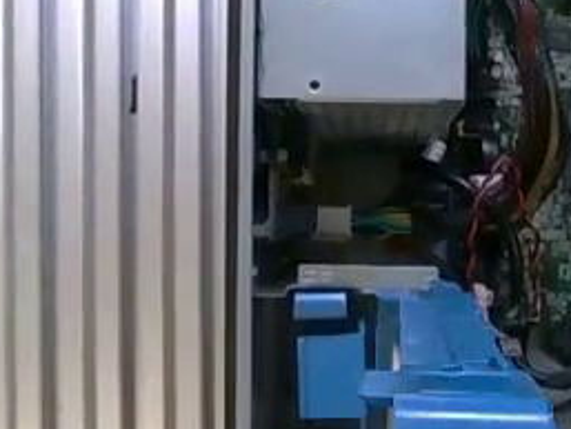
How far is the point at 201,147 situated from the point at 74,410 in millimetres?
142

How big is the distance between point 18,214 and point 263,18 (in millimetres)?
219

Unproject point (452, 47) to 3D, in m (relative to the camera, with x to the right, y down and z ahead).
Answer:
(0.051, -0.050, 0.264)

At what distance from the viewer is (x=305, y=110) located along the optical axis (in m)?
0.290

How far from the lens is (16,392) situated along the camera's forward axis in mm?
440

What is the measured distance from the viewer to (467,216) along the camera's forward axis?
35.2cm

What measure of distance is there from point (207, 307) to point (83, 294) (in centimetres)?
6.0

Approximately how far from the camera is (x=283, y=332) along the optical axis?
0.283 metres

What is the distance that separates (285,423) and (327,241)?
0.227 ft

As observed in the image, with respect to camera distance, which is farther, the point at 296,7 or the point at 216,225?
the point at 216,225

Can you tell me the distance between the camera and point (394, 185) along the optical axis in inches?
15.60

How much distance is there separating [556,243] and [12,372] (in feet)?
0.885

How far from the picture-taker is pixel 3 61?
0.445 meters

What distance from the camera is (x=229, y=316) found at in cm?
26.3

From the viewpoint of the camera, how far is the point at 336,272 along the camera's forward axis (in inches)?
10.88

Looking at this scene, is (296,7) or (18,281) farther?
(18,281)

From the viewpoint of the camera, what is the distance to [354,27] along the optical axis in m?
0.267

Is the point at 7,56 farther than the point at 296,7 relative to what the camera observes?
Yes

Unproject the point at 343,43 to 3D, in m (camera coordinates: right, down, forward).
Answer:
(0.018, -0.051, 0.267)

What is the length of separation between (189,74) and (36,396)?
174 millimetres

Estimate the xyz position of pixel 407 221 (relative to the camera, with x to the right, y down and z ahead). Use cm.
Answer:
(4.9, 0.3, 35.0)
